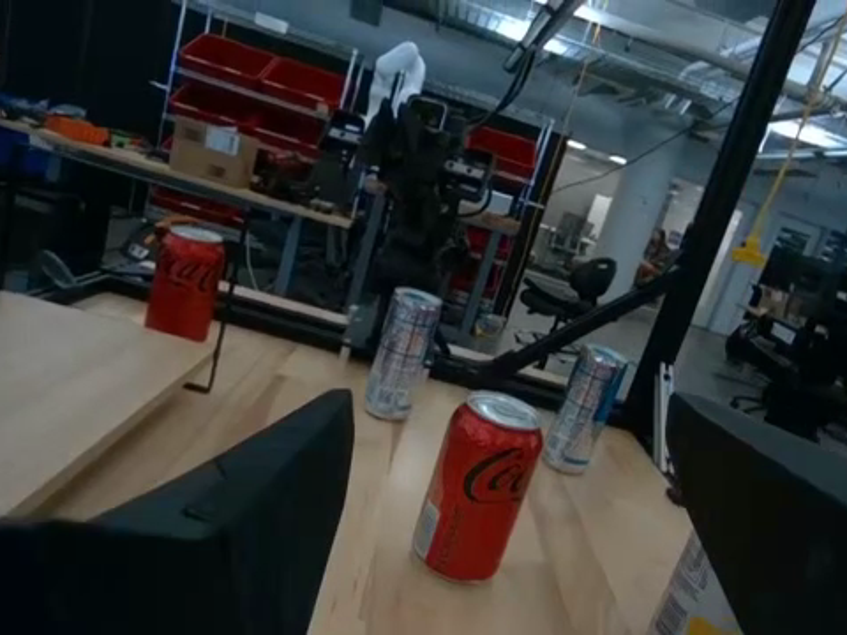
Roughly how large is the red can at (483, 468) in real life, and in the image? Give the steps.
Actual size ~ 13.0 cm
Endpoints: (447, 578), (508, 395)
Size in the image = sqrt((508 - 447)**2 + (578 - 395)**2) = 193 px
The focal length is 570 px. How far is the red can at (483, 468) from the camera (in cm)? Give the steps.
Depth = focal length * actual size / size in the image = 570 * 13.0 / 193 = 38.4 cm
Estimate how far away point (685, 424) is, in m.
0.10
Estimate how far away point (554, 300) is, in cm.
331.2
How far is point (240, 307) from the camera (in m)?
0.77
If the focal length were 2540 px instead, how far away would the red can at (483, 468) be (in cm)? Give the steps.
Depth = focal length * actual size / size in the image = 2540 * 13.0 / 193 = 171.1 cm
